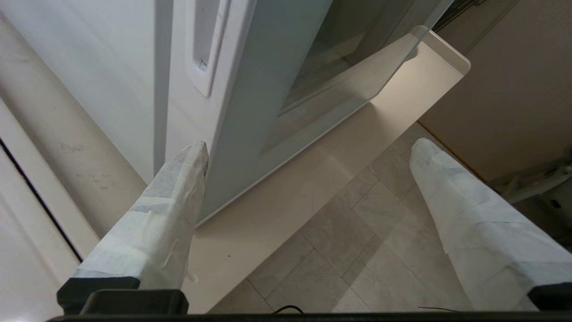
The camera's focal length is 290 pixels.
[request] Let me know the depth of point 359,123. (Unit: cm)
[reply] 47.5 centimetres
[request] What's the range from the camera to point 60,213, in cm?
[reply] 23.5 centimetres
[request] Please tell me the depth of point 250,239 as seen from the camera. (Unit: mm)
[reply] 298 millimetres
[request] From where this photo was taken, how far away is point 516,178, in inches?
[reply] 68.2 inches
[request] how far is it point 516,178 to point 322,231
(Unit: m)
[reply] 1.274 metres
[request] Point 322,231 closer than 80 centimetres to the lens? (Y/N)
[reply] N
